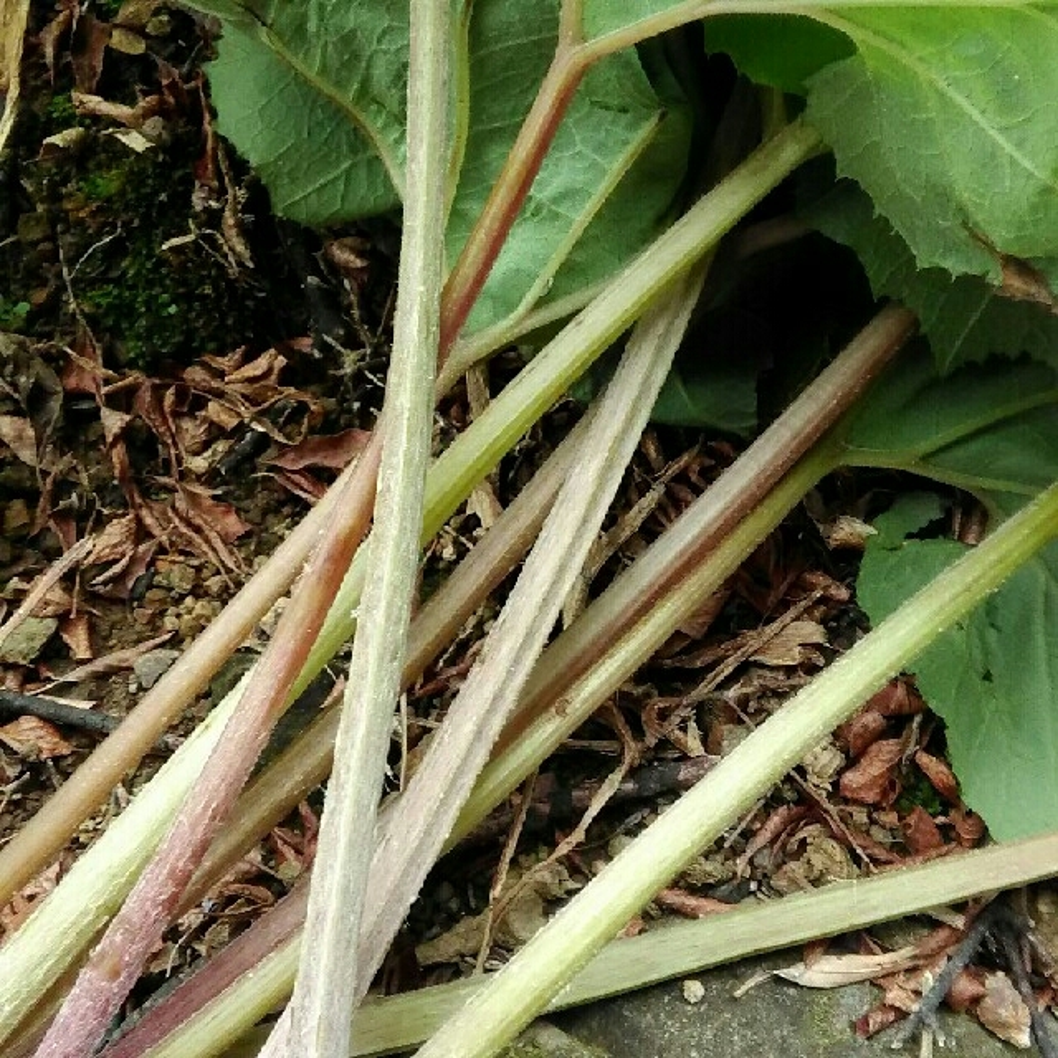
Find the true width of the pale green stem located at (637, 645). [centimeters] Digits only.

0.9

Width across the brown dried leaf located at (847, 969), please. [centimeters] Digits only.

0.8

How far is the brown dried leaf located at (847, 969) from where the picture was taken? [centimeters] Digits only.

51.2

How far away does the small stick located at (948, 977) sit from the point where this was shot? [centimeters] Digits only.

50.8

